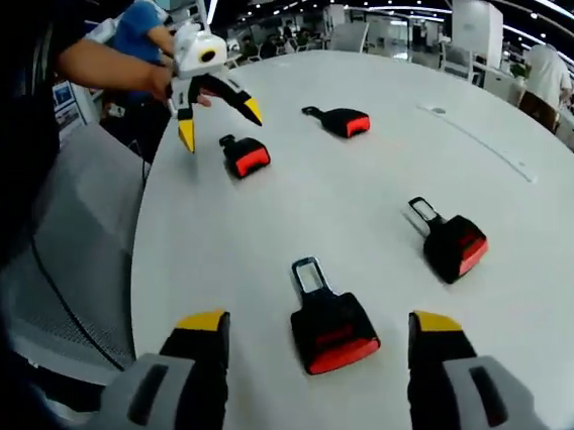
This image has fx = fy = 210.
depth excess of the point at <476, 178> over the point at <272, 326> ... 1.9 inches
distance camera to the point at <388, 63> ... 29.4 inches
viewer distance to the point at <259, 257> ... 7.4 inches
the point at <426, 193> camera range ... 7.7 inches
closest to lens, the point at <130, 206> or the point at <358, 102> ... The point at <130, 206>
line length the point at <130, 206> to the point at <259, 257> ... 11.5 inches
range the point at <426, 193> to the point at <272, 326> ... 8.0 inches
